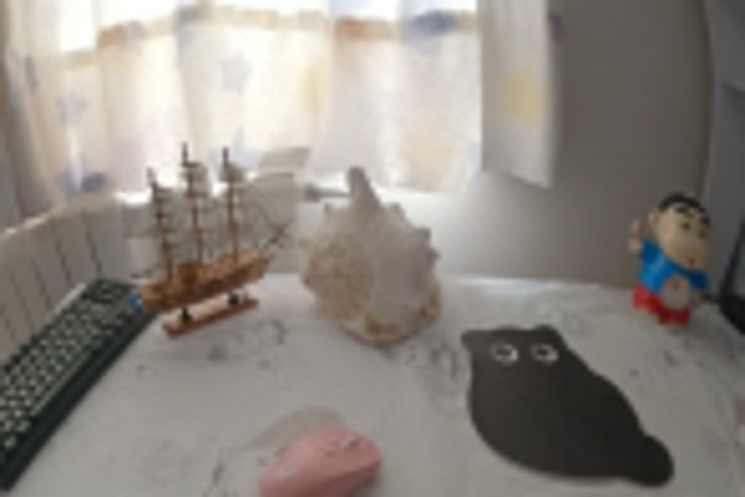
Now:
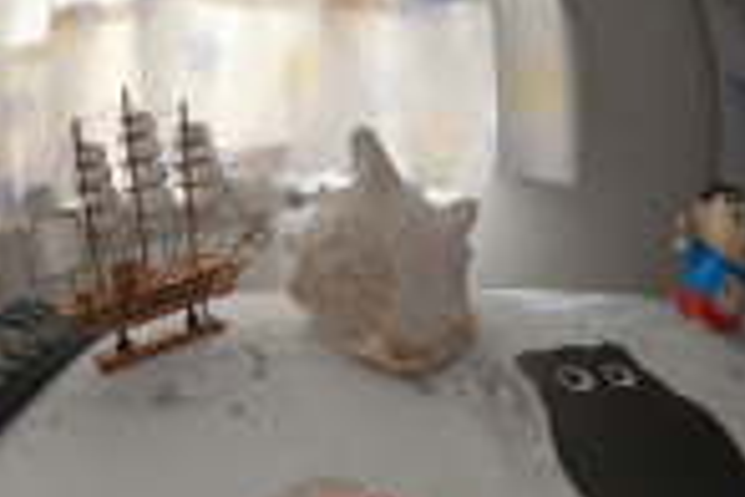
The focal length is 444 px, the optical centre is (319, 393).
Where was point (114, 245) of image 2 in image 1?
[181, 253]
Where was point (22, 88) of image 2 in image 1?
[74, 90]
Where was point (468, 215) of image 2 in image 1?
[424, 238]
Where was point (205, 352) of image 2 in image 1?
[242, 323]
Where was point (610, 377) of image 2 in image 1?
[535, 353]
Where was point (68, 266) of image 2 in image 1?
[146, 266]
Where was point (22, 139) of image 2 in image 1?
[78, 134]
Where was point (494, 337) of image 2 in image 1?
[451, 317]
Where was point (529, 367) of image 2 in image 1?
[469, 342]
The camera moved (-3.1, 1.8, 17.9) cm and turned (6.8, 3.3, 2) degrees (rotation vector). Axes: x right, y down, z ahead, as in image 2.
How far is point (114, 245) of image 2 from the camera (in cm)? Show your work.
Same point in image 1: (181, 253)
Lens distortion: too large to triangulate
Depth by eye ~ 32.0 cm
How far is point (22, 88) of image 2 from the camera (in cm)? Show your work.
Same point in image 1: (74, 90)
Lens distortion: too large to triangulate
Depth by eye ~ 49.3 cm
